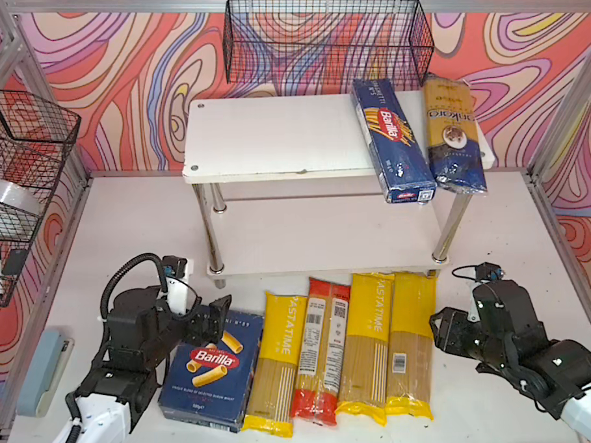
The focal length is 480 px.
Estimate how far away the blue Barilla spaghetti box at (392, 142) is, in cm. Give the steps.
Real size: about 8.3 cm
Edges: (368, 149), (417, 135)
Apparent size = sqrt((417 - 368)^2 + (149 - 135)^2) = 51 px
Depth = focal length * real size / apparent size = 480 * 8.3 / 51 = 78.1 cm
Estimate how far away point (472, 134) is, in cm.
78.8
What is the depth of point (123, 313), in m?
0.62
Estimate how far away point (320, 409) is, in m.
0.82
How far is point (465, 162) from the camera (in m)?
0.73
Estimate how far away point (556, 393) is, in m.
0.54
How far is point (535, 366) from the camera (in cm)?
56.1
